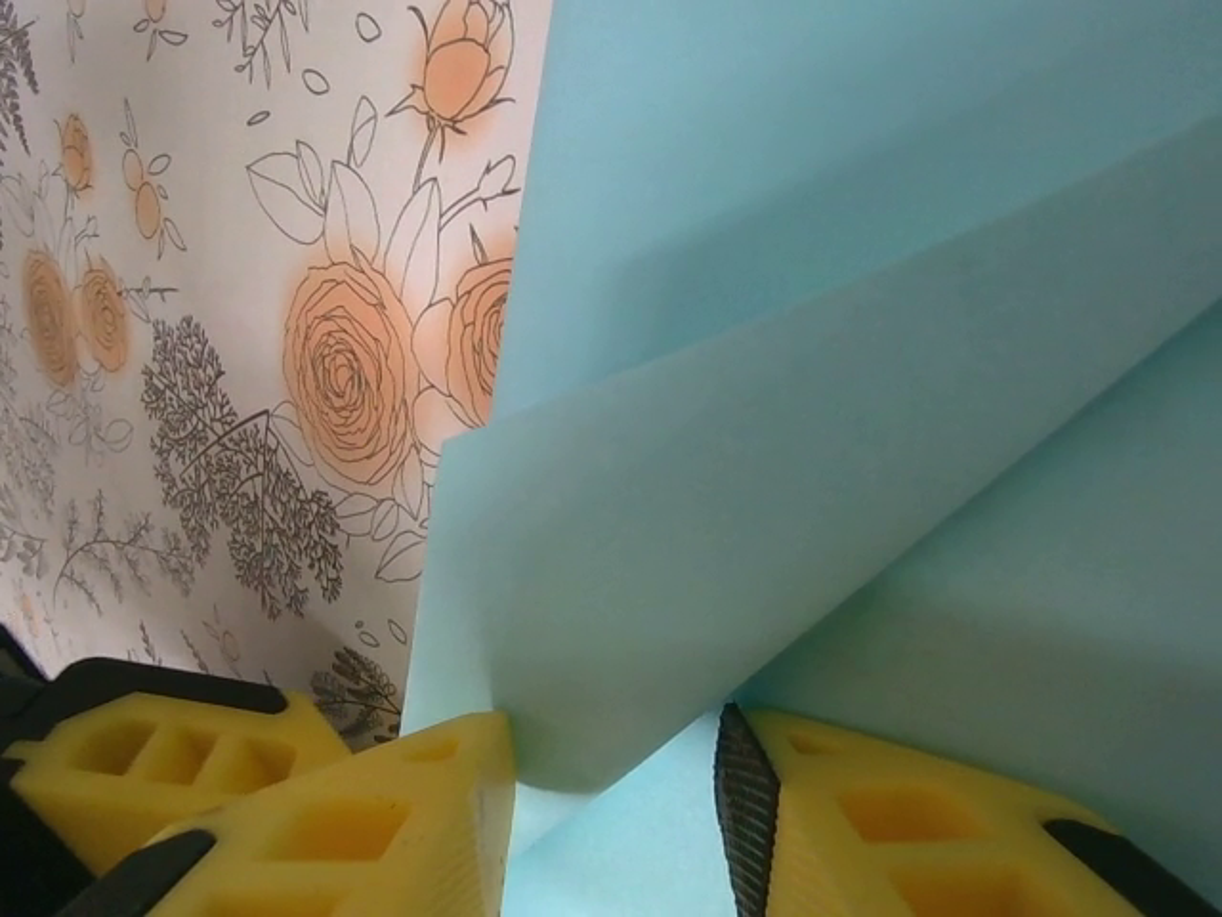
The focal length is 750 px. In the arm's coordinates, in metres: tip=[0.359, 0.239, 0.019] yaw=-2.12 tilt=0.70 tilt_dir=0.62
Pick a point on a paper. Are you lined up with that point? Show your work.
Paper: at (802, 497)
Going straight down, the gripper lands at: (626, 742)
Gap right in the image: about 0.024 m
Gap up in the image: about 0.034 m
Image right, in the arm's axes = (cos(yaw), sin(yaw)) = (cos(-2.12), sin(-2.12)) = (-0.522, -0.853)
Image up, in the arm's axes = (-sin(yaw), cos(yaw)) = (0.853, -0.522)
Move = gap right * image right + gap up * image up = 0.024 * (-0.522, -0.853) + 0.034 * (0.853, -0.522) = (0.016, -0.038) m
Target = tip + move = (0.359, 0.239) + (0.016, -0.038) = (0.375, 0.201) m
Distance to move = sqrt(0.016^2 + (-0.038)^2) = 0.041 m
Lined up (within 0.02 m)? 0.041 >= 0.02, so no
